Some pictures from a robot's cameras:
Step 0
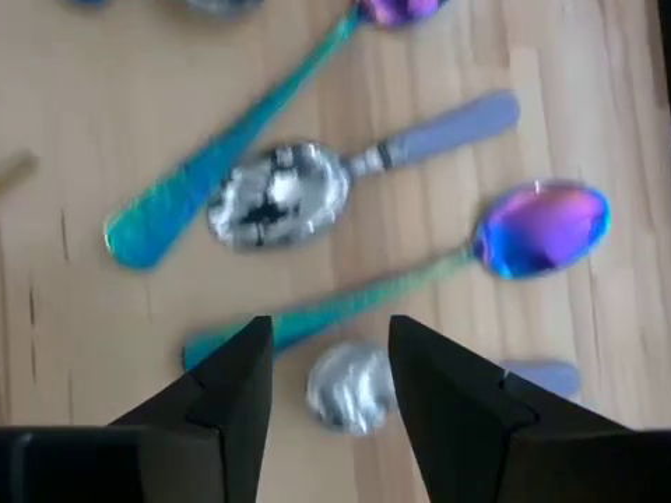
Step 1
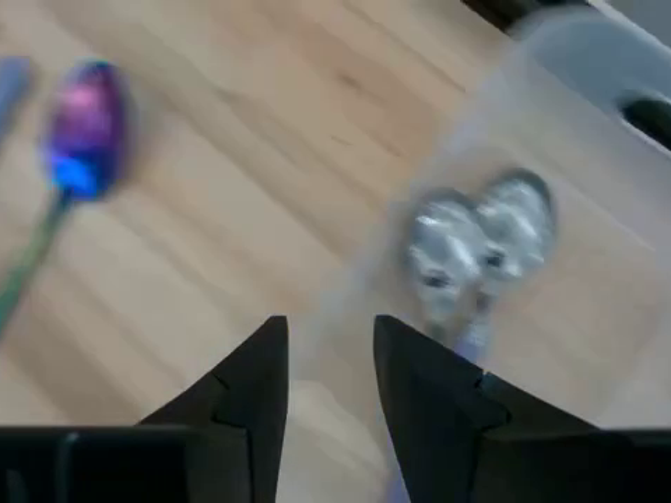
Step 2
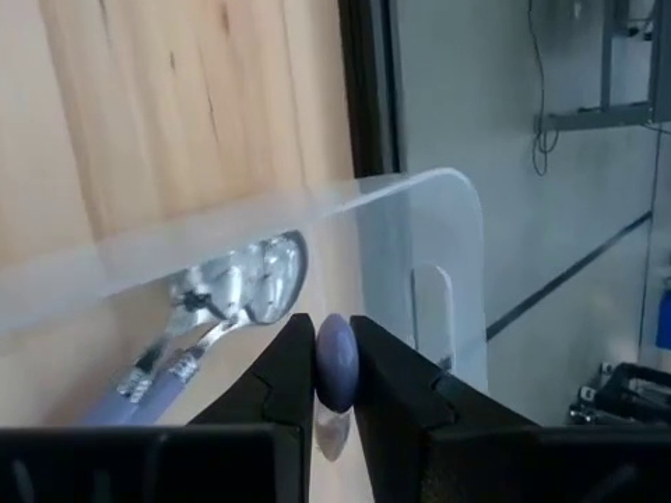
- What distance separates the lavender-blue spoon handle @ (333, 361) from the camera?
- 0.085 meters
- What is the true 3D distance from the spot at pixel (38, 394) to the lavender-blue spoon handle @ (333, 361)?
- 0.114 meters
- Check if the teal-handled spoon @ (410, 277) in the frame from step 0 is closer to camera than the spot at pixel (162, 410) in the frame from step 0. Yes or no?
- no
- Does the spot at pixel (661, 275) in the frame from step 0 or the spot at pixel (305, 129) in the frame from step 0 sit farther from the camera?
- the spot at pixel (661, 275) in the frame from step 0
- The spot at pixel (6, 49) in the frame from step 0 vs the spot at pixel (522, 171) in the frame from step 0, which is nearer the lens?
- the spot at pixel (6, 49) in the frame from step 0
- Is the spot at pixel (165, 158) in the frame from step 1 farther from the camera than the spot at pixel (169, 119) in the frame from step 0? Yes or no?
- yes
